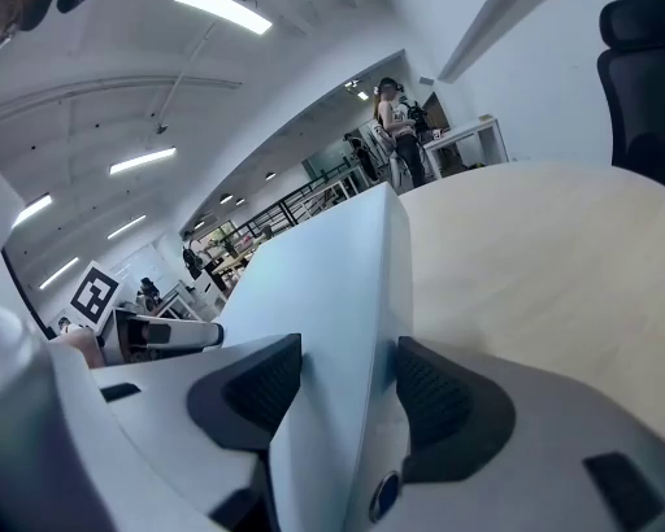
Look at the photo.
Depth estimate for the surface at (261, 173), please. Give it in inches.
The depth is 191 inches.

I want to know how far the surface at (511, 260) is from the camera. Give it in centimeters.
I'd estimate 22 centimeters.

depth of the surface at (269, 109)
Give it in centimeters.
Approximately 286 centimeters.

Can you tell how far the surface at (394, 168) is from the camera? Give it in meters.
About 1.91 meters from the camera.

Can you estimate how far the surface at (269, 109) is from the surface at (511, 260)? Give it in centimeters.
Approximately 413 centimeters.

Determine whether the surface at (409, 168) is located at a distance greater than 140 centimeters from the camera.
yes

